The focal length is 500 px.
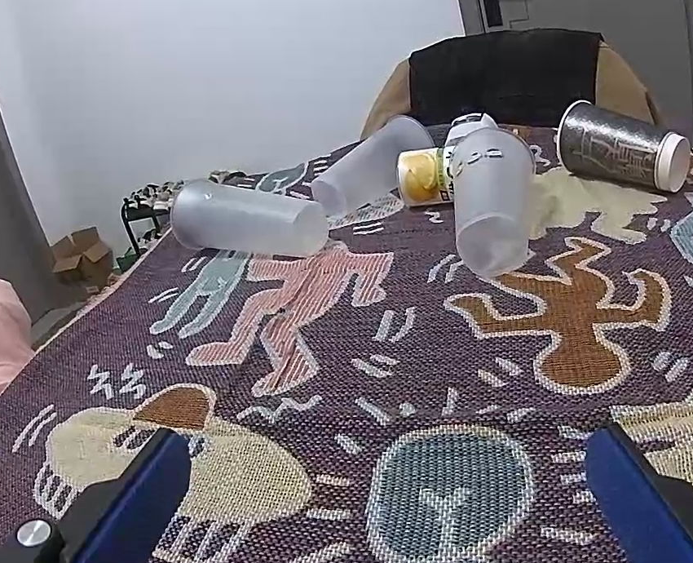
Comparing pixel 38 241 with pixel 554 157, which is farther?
pixel 38 241

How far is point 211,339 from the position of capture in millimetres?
405

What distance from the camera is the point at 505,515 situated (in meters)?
0.197

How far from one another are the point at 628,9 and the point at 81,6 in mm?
2412

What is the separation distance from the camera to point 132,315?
48.5 cm

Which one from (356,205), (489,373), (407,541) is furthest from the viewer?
(356,205)

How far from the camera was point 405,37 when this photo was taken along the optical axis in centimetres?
170.9

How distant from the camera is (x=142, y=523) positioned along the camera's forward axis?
3.35 inches

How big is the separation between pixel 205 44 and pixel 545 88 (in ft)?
5.597

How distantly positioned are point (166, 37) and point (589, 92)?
193.2 cm

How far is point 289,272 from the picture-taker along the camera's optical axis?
1.585 ft

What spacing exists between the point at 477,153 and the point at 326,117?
1636 millimetres

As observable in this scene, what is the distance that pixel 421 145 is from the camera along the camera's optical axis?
0.601 m

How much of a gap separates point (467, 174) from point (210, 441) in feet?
0.985

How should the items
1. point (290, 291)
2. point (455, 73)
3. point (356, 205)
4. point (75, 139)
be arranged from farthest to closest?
point (75, 139) → point (455, 73) → point (356, 205) → point (290, 291)

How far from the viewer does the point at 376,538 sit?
20.6 cm

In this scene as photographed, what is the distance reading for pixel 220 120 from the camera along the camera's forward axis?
2.092m

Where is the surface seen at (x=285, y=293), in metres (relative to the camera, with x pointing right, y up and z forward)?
(-0.053, -0.010, 0.438)

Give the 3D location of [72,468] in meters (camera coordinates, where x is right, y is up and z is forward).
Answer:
(-0.193, -0.128, 0.293)

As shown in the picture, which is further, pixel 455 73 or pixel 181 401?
pixel 455 73

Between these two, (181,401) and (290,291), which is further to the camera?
(290,291)

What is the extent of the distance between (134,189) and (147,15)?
35.30 inches

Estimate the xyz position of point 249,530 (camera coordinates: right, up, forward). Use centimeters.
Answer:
(-5.1, -12.4, 22.6)
